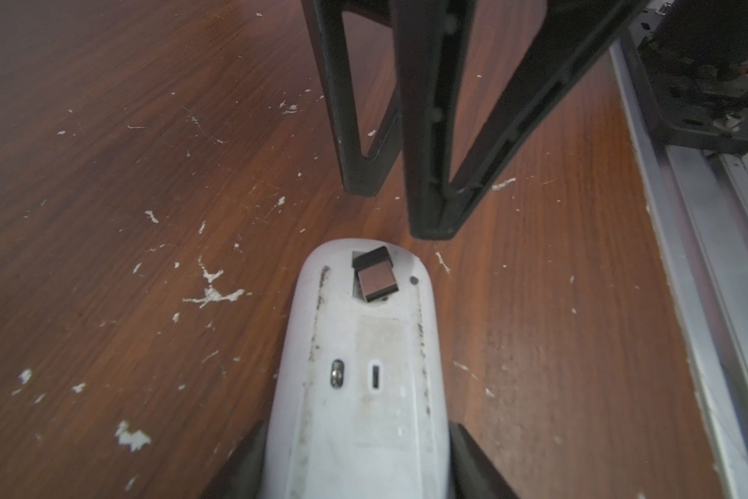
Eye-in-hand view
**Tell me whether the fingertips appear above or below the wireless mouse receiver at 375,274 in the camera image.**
below

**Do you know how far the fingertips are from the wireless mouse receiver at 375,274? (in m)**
0.050

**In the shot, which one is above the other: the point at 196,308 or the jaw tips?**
the point at 196,308

